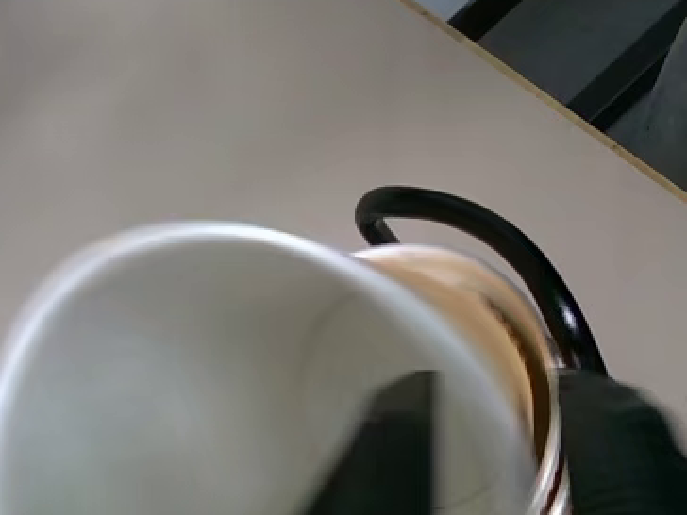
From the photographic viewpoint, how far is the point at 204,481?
131 millimetres

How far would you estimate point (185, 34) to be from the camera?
380 millimetres

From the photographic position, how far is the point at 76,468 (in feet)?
0.380

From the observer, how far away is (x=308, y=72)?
0.342 m

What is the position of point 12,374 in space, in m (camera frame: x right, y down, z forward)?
(-0.048, 0.017, 0.112)

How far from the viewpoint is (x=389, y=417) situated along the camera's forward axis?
3.19 inches

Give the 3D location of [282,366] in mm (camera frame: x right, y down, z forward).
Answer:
(-11, 21, 140)

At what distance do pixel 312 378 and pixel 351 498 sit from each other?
7.4cm

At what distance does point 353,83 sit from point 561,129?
0.307 ft

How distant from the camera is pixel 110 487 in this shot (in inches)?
4.67

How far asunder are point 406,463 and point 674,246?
0.686ft

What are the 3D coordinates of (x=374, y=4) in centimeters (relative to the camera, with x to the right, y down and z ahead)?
(1.5, -11.2, 34.5)

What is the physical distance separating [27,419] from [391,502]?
67 mm

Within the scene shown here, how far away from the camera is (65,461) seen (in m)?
0.115

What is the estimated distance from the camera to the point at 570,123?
28.6cm

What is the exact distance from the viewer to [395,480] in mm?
71
